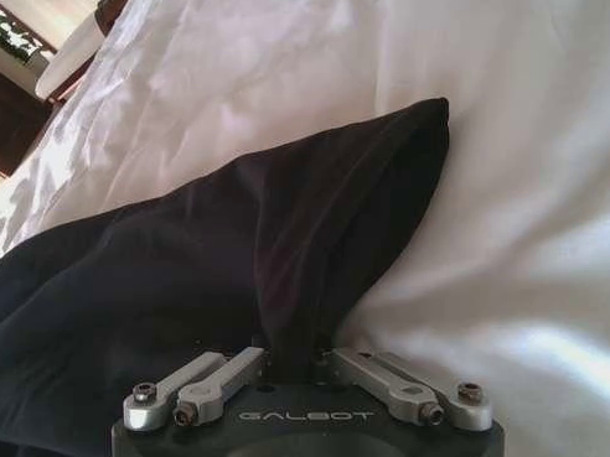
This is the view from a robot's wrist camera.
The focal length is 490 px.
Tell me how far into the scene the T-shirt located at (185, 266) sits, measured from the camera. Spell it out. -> Twenty-six centimetres
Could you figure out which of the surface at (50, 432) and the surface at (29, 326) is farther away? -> The surface at (29, 326)
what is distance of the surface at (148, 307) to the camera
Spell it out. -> Twenty-seven centimetres
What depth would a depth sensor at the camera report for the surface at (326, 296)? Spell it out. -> Twenty centimetres
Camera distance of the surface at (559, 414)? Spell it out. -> Fourteen centimetres
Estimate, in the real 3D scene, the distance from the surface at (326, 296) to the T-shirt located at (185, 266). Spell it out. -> Ten centimetres
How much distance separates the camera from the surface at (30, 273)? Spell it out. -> Thirty-eight centimetres
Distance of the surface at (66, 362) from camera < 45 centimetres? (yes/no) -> Yes
